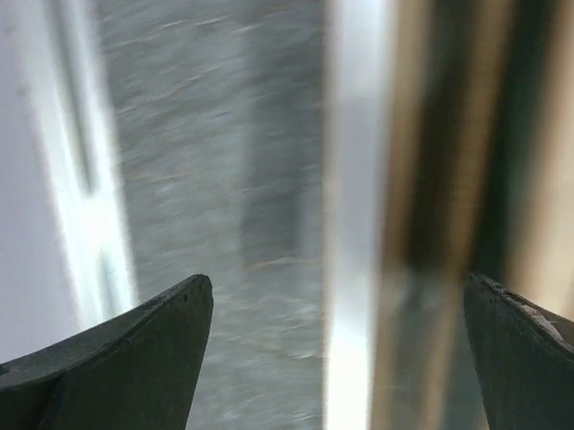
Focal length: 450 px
Give me the range from the camera to the spot at pixel 491,73. Roughly is fine.
Answer:
13 centimetres.
Is the spot at pixel 520,368 more in the foreground than the spot at pixel 550,208? Reply YES or NO.
Answer:
YES.
Distance from camera: which is greater, the spot at pixel 532,41 or the spot at pixel 238,59?
Answer:
The spot at pixel 238,59.
Checking: how far is the spot at pixel 532,41 from the spot at pixel 520,368? Roughly is fine.
Answer:
9 centimetres.
What depth does the camera see the spot at pixel 570,215 at? Roughly is fine.
Answer:
13 centimetres.
From the spot at pixel 238,59, how far is the spot at pixel 550,208? Roughly is fine.
Answer:
11 centimetres.
Are the camera and the spot at pixel 35,150 separated by more than 60 centimetres? Reply YES or NO.
Answer:
NO.
